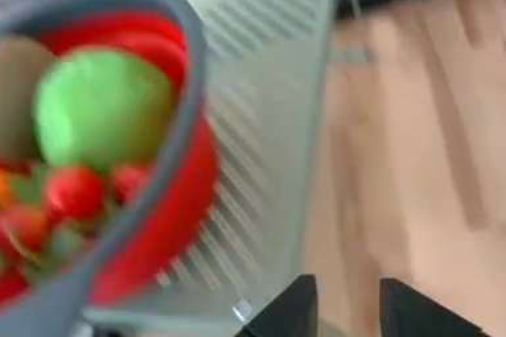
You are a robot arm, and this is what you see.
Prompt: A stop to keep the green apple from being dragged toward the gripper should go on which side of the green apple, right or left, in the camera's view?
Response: Right.

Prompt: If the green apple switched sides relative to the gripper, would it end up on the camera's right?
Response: Yes.

